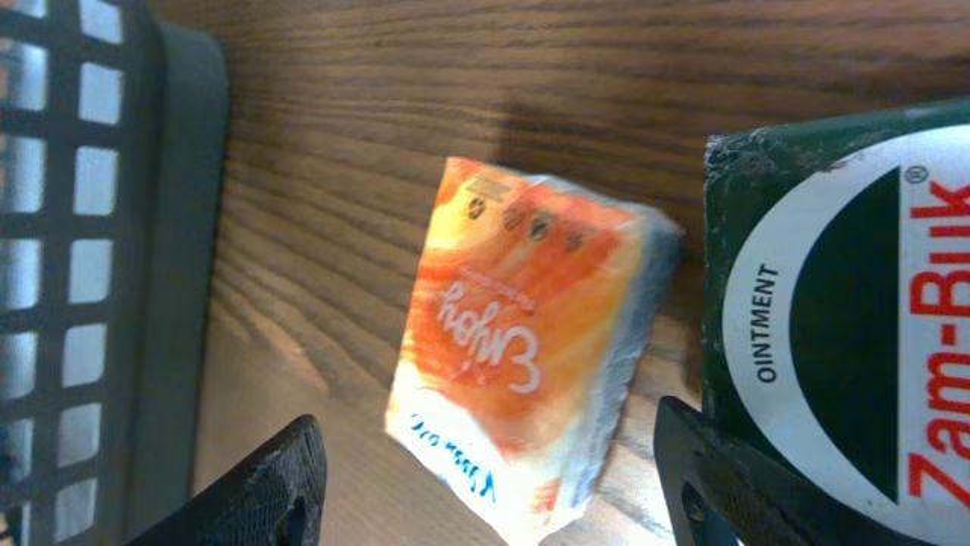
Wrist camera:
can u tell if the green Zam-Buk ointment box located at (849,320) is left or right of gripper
For the green Zam-Buk ointment box located at (849,320), it's right.
